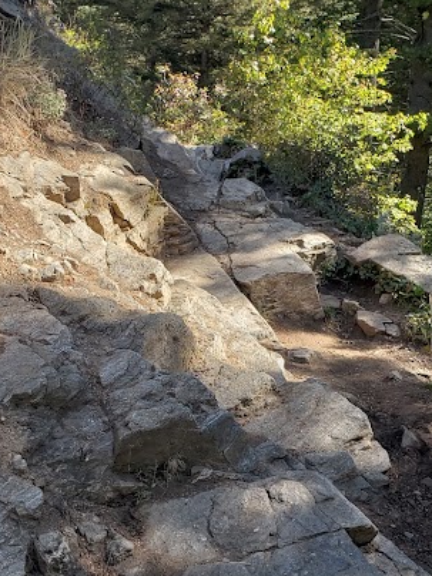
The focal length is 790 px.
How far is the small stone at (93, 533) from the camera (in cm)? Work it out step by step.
Opposite edges: (92, 516), (92, 549)
True size: about 15.0 cm
Size in the image = 549 - 516 = 33 px
Distance from the camera = focal length * true size / size in the image = 790 * 15.0 / 33 = 359.1 cm
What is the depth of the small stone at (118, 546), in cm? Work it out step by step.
Opposite edges: (114, 531), (114, 565)
True size: about 15.4 cm
Size in the image = 565 - 531 = 34 px
Distance from the camera = focal length * true size / size in the image = 790 * 15.4 / 34 = 357.8 cm
